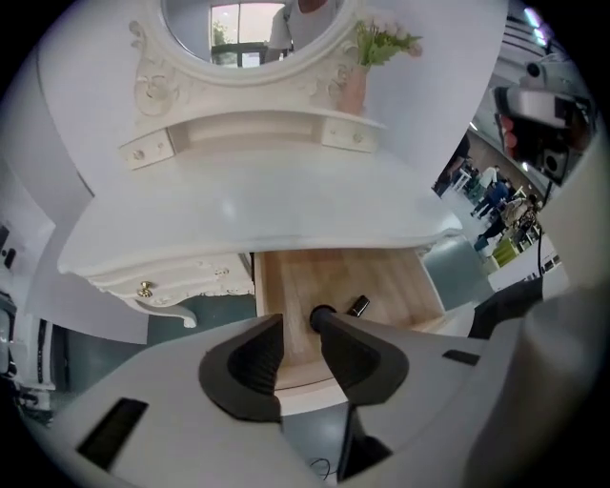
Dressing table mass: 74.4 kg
[request] If you measured from the camera, would the drawer at (305, 272) or the small black tube at (356, 306) be closer?
[reply] the small black tube
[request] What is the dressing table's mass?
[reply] The dressing table's mass is 74.4 kg.
[request] In terms of distance to the camera, which is greater: the surface at (196, 209) or the surface at (340, 340)?
[reply] the surface at (196, 209)
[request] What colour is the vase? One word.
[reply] Pink
[request] Which one is more distant from the lens: the surface at (228, 193) or the surface at (392, 132)?
[reply] the surface at (392, 132)
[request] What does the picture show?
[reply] A gripper reaches toward an open wooden drawer holding small black items in an ornate white dressing table, with people in the background on the right.
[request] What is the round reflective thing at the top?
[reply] It is a mirror in a white frame.
[request] What's the straight distance from the drawer at (305, 272) over to the small black tube at (356, 306)? Give it in cm. A rough figure will do. Spell it out.
[reply] twelve centimetres
